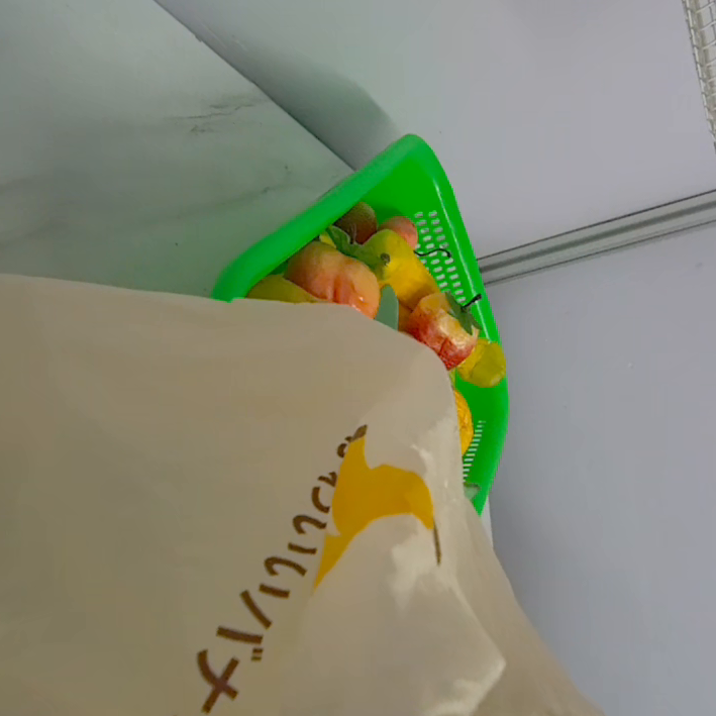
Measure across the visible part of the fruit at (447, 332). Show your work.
Actual size ≈ 6.1 cm
Edges: (415, 305), (471, 353)
Apparent size = √((471 − 415)² + (353 − 305)²) = 74 px
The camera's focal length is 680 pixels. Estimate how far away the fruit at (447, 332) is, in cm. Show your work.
Distance from the camera = focal length × actual size / apparent size = 680 × 6.1 / 74 = 56.1 cm
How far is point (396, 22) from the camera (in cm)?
52.1
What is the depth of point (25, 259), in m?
0.337
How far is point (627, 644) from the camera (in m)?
0.827
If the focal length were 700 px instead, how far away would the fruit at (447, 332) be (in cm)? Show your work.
Distance from the camera = focal length × actual size / apparent size = 700 × 6.1 / 74 = 57.7 cm
